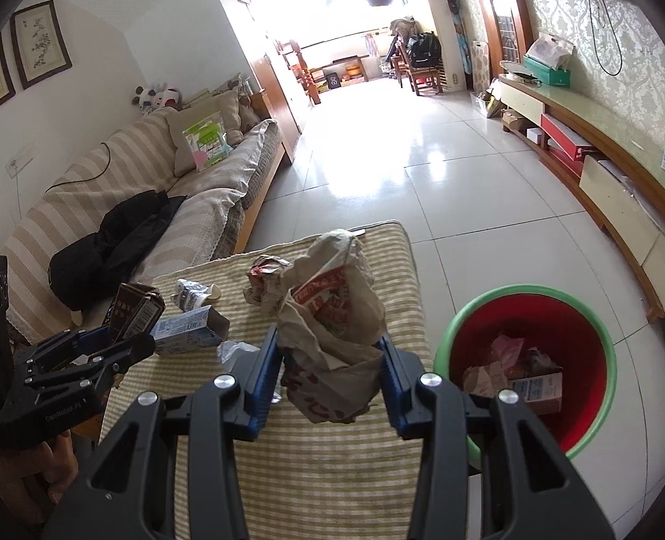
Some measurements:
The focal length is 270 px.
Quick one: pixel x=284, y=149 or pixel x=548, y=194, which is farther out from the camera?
pixel x=284, y=149
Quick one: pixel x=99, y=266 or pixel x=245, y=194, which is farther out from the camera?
pixel x=245, y=194
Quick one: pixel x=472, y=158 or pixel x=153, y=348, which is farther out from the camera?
pixel x=472, y=158
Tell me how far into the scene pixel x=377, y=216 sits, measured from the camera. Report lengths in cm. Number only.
113.3
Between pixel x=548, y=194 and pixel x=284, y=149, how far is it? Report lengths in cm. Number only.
163.6
